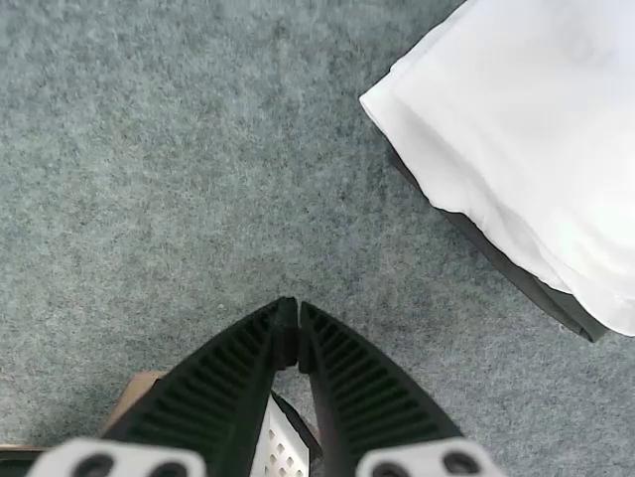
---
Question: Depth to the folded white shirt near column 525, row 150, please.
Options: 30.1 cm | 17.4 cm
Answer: 17.4 cm

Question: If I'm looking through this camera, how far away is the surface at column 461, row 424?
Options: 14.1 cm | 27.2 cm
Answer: 27.2 cm

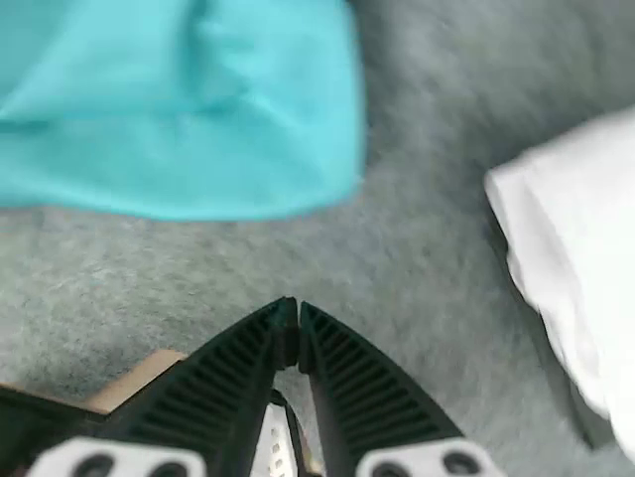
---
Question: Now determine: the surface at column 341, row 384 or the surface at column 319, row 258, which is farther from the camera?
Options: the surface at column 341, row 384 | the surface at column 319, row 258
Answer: the surface at column 319, row 258

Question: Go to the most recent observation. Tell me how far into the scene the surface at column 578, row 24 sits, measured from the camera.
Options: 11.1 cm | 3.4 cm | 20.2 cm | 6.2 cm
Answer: 20.2 cm

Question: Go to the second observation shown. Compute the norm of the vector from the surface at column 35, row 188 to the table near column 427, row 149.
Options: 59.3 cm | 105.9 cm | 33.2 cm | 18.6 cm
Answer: 18.6 cm

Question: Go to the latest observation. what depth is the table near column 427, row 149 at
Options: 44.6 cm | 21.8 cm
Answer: 21.8 cm

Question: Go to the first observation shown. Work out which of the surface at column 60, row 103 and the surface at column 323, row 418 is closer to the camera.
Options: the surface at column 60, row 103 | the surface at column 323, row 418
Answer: the surface at column 323, row 418

